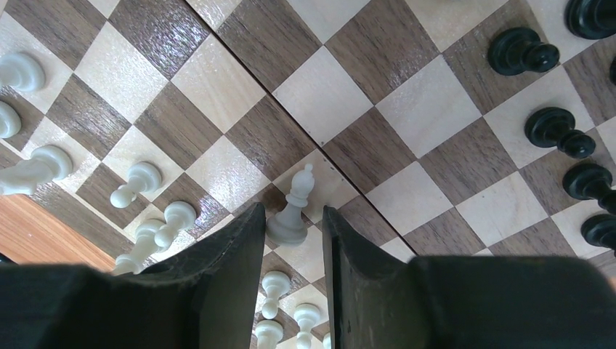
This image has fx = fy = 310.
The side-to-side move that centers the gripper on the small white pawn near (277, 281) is 0.9 cm left.
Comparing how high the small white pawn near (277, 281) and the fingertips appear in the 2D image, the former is lower.
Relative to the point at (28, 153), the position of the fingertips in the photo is lower.
